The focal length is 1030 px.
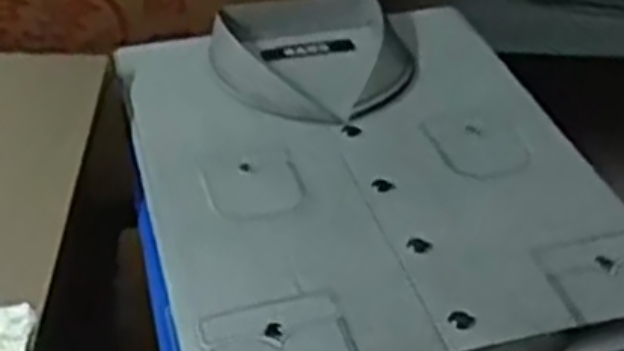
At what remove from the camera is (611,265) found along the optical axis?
0.61 m

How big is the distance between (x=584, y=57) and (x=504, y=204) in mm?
1007

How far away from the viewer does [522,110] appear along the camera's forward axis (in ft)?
2.52

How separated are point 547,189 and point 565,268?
7.7 centimetres

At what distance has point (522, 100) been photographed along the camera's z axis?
776 mm

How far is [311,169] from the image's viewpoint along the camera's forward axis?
27.81 inches

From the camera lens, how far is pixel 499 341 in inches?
21.75

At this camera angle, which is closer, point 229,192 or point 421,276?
point 421,276

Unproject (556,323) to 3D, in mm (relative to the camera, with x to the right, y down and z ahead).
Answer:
(137, 82, 565)

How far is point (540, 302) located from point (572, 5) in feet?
3.37

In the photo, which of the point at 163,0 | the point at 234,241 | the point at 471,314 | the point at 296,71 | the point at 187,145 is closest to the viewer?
the point at 471,314

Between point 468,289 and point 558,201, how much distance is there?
11.1cm

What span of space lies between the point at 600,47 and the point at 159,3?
78.8 cm

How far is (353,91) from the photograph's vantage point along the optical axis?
781 millimetres

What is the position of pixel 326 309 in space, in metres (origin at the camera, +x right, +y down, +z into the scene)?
(0.008, 0.075, 0.577)

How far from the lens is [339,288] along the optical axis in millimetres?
594

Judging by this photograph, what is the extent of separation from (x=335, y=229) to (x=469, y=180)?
10.6 cm

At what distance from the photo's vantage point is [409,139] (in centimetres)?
73.7

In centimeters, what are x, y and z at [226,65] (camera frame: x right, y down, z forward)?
(-6.4, -8.3, 79.8)

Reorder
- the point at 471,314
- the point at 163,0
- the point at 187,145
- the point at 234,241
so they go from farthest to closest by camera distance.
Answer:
the point at 163,0 > the point at 187,145 > the point at 234,241 > the point at 471,314

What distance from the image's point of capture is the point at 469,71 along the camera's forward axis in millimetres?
809

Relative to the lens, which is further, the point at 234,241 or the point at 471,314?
the point at 234,241
